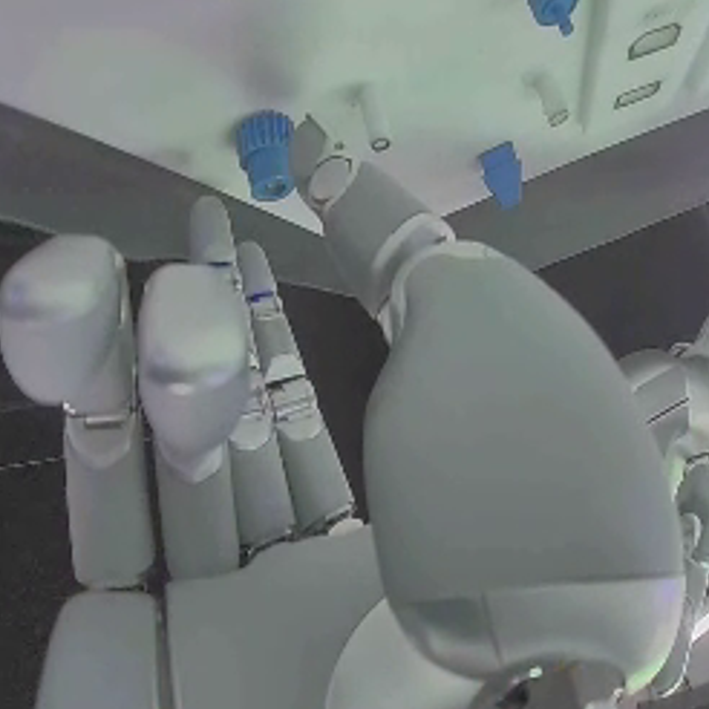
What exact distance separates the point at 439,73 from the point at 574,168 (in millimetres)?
168

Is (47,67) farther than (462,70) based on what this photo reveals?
No

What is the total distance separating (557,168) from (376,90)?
0.552ft

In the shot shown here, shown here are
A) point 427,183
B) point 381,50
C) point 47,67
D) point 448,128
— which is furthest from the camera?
point 427,183

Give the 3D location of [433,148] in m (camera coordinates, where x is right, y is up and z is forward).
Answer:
(0.039, 0.081, 0.177)

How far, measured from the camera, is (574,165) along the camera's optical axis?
0.751ft

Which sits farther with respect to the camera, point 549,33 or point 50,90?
point 549,33

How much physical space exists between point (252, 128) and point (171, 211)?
0.238ft

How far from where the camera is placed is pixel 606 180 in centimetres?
26.7

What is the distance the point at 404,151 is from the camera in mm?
174

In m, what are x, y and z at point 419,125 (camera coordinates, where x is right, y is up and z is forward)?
(0.028, 0.079, 0.155)

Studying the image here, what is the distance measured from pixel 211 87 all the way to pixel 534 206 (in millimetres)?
272

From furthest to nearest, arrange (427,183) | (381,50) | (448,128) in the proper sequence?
(427,183) > (448,128) > (381,50)

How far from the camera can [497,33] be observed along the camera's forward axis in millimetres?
109

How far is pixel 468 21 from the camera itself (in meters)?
0.10

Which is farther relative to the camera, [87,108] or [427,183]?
[427,183]

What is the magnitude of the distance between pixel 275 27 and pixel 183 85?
33 mm

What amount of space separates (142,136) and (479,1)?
0.392 ft

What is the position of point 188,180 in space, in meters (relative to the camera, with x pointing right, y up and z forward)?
(-0.072, 0.058, 0.151)

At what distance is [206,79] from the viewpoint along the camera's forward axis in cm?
10.2

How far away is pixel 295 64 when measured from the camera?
0.352 feet

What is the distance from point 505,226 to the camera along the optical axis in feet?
1.08

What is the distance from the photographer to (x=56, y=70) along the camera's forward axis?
0.08 m
